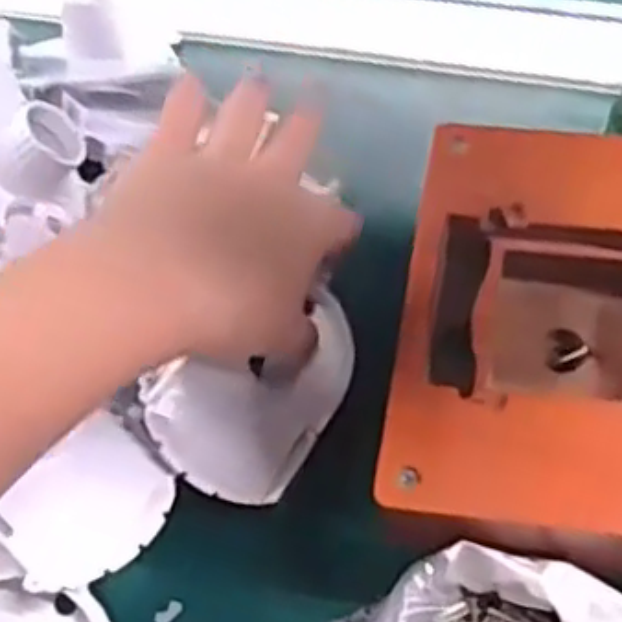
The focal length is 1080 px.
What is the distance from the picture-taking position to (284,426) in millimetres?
414

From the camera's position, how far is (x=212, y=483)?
399 millimetres

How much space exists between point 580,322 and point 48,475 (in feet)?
0.640

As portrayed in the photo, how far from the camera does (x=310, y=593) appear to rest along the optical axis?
39.4 cm

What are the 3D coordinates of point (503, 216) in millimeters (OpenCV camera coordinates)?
(69, -34, 383)

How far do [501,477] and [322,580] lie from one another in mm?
92

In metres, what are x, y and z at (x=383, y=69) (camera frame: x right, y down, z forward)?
(0.034, -0.112, 0.502)

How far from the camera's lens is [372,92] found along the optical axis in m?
0.499

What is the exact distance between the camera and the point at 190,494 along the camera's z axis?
40.6 cm

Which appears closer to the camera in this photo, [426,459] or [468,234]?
[426,459]

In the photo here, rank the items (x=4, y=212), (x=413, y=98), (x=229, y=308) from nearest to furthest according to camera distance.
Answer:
1. (x=229, y=308)
2. (x=4, y=212)
3. (x=413, y=98)

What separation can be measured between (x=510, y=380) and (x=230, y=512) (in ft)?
0.377

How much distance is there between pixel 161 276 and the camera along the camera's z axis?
12.24 inches

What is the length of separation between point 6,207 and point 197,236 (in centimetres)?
9.6

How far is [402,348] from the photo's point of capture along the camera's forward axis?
1.175 ft

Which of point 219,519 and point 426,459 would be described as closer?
point 426,459

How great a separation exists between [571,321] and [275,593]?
14.7 centimetres

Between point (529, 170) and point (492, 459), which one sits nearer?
point (492, 459)

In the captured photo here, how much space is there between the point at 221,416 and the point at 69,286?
12.3 cm

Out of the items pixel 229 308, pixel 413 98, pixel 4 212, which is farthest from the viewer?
pixel 413 98

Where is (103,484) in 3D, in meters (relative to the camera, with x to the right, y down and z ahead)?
(-0.072, 0.061, 0.383)

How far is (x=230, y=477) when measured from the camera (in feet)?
1.317

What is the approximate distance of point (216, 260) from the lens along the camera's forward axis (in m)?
0.322
